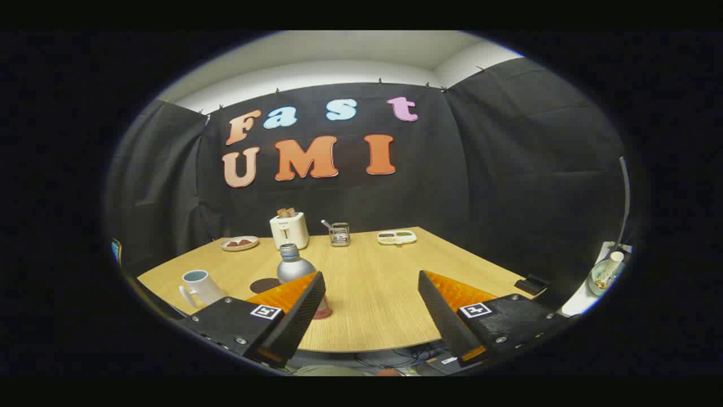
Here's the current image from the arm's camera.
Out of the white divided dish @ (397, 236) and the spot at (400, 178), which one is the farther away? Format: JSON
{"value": "spot at (400, 178)"}

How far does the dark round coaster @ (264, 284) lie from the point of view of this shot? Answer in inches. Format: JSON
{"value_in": 16.7}

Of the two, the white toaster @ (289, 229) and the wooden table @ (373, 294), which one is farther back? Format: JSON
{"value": "white toaster"}

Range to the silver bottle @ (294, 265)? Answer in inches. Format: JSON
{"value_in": 9.8}

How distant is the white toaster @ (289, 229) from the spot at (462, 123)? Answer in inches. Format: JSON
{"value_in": 47.5}

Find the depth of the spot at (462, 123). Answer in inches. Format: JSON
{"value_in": 36.6}

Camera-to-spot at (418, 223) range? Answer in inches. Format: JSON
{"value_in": 39.6}

